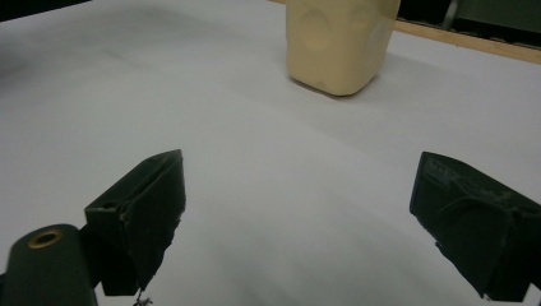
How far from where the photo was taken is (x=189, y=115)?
26.0cm

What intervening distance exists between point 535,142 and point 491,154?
43 millimetres

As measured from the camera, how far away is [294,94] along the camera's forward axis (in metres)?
0.28

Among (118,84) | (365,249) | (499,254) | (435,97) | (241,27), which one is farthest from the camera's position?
(241,27)

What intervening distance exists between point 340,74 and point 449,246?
0.20 metres

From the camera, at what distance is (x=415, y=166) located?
20.6 cm

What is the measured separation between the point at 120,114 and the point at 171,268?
17.2 cm

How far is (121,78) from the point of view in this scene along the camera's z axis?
1.025ft

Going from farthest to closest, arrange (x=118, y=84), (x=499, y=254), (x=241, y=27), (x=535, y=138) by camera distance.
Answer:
(x=241, y=27) → (x=118, y=84) → (x=535, y=138) → (x=499, y=254)

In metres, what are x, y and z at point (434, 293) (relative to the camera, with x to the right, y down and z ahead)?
(0.086, 0.074, 0.144)

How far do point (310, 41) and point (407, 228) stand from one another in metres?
0.17

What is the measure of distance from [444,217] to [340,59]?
186 millimetres

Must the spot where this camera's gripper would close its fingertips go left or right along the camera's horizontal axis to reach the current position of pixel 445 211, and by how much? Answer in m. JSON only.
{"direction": "right", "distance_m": 0.041}

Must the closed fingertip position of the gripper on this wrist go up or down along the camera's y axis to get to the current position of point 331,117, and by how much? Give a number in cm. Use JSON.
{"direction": "up", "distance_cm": 3.8}

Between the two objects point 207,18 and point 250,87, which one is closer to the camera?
point 250,87

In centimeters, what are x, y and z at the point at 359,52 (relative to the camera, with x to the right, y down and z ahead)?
(7.5, -8.4, 23.2)

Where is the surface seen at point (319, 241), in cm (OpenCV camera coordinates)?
(3.0, 5.4, 16.7)

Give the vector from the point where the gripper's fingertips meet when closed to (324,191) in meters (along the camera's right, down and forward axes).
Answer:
(0.029, 0.021, 0.080)

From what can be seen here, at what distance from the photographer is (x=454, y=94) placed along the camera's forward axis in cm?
26.9

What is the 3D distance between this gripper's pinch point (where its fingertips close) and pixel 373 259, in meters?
0.09

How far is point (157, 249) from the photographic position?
75 mm

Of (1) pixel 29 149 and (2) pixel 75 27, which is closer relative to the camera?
(1) pixel 29 149

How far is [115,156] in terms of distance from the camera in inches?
8.84

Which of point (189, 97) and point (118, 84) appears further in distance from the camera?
point (118, 84)

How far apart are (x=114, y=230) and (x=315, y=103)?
22.8 centimetres

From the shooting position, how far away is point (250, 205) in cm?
18.7

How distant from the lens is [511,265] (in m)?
0.06
